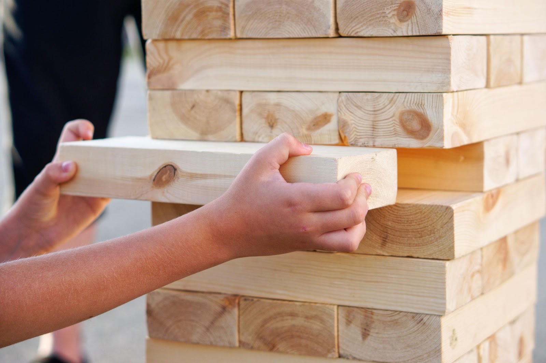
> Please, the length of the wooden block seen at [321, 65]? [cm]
~24.0 cm
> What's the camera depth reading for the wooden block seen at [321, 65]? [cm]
~76.7 cm
